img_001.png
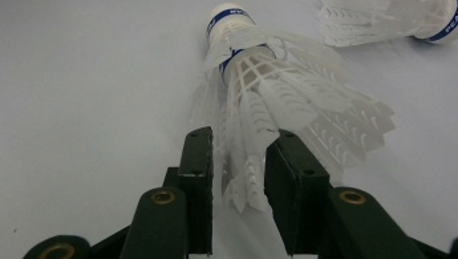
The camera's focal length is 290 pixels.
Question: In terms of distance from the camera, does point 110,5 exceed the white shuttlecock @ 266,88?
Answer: yes

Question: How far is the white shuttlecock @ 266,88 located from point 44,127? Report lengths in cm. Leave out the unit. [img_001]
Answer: 10.8

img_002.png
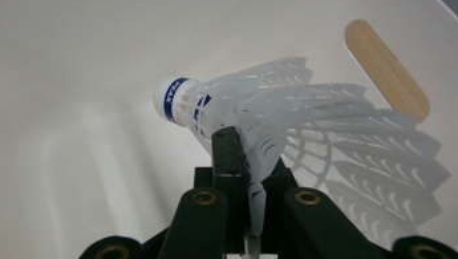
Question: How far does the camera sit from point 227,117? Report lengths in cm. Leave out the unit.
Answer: 10.1

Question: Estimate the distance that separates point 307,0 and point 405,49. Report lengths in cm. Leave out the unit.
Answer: 7.9

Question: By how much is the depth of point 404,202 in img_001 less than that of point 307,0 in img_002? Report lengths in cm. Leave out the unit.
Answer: 8.7

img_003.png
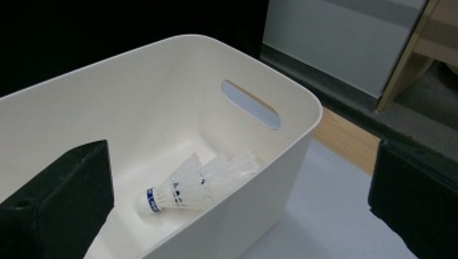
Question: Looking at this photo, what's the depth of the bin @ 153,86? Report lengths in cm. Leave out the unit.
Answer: 31.1

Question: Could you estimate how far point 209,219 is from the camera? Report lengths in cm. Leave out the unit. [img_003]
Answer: 16.2

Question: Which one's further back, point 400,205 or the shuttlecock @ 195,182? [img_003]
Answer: shuttlecock @ 195,182

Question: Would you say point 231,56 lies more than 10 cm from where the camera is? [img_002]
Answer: yes

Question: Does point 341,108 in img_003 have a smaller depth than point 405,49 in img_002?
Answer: no

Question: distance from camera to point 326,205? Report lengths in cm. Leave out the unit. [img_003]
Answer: 33.2

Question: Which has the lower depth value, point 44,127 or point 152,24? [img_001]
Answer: point 44,127

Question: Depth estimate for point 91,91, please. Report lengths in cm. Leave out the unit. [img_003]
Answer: 26.4

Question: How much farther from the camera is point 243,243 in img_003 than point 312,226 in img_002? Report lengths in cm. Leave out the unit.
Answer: 19.6

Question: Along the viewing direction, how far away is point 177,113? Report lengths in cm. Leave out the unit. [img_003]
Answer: 35.4

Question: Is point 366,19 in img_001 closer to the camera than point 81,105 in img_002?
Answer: yes

